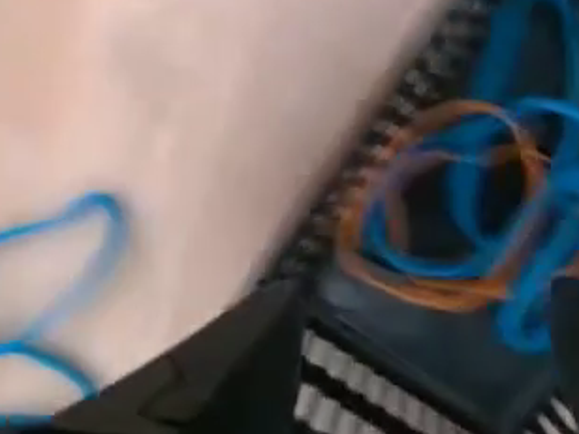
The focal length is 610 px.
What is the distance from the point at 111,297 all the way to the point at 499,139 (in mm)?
130

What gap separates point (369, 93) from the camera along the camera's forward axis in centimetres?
17.9

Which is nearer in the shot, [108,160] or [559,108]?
[559,108]

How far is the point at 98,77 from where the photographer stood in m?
0.189

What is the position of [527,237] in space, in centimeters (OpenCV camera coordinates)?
(7.2, 0.6, 17.7)

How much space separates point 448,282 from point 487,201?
2.8 cm

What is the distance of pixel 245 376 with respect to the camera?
7.6 cm

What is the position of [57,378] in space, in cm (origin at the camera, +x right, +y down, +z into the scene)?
(-7.4, 5.2, 20.9)

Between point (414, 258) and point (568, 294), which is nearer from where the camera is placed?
point (568, 294)

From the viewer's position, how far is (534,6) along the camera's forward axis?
0.166 meters

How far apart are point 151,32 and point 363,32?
0.063 m

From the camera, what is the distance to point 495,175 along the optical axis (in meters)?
0.176

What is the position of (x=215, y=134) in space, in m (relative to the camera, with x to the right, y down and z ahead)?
(-0.022, -0.025, 0.188)

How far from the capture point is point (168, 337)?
0.202 meters

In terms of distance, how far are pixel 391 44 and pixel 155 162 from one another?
80 mm

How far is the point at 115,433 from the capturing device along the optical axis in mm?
59

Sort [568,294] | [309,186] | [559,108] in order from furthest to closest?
[309,186], [559,108], [568,294]

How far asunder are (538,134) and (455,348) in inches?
2.81

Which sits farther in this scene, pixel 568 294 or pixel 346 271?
pixel 346 271

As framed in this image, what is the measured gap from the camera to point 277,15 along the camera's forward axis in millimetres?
179

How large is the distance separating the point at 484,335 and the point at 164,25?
13.5cm

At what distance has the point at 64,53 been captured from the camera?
19.0 cm

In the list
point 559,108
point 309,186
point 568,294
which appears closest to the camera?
point 568,294
